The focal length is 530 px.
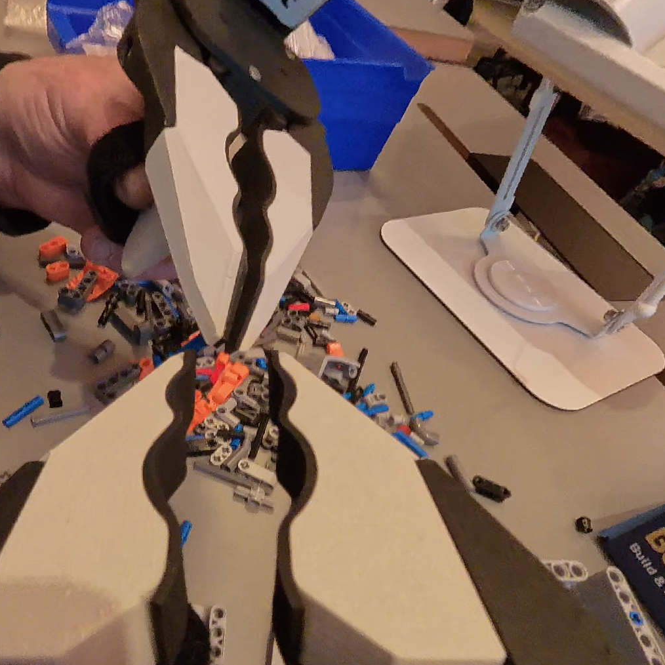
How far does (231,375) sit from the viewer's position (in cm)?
31.7

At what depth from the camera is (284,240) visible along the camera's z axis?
176 millimetres

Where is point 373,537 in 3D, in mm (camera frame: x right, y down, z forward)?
(5, 31, 78)

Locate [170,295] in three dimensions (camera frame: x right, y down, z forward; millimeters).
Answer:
(-114, -23, 351)

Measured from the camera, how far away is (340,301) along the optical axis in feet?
1.38

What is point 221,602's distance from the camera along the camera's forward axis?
22.6cm

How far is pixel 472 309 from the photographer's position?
1.521 feet

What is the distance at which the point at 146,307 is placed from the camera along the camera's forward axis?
338mm

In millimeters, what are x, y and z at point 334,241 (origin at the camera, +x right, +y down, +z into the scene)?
(-5, -73, 475)

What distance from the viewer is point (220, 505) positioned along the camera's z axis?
0.26 meters

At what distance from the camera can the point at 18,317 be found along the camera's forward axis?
11.74 inches

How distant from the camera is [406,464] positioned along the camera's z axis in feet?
0.31
